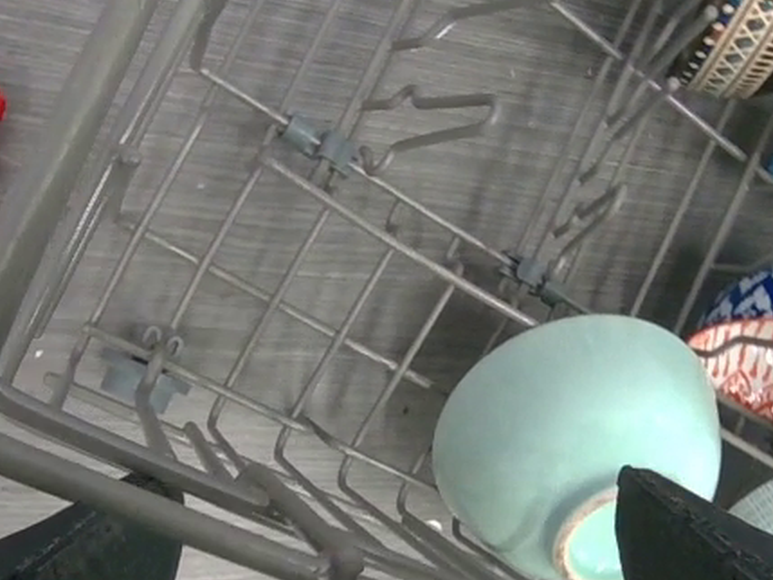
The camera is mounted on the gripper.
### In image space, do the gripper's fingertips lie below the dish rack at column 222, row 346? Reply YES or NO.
YES

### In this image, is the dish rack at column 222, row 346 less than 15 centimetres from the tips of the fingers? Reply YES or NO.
NO

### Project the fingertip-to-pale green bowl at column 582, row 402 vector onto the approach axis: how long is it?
8.9 centimetres

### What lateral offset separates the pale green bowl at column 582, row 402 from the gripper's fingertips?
right 6.3 centimetres

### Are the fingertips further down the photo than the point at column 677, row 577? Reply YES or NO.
NO

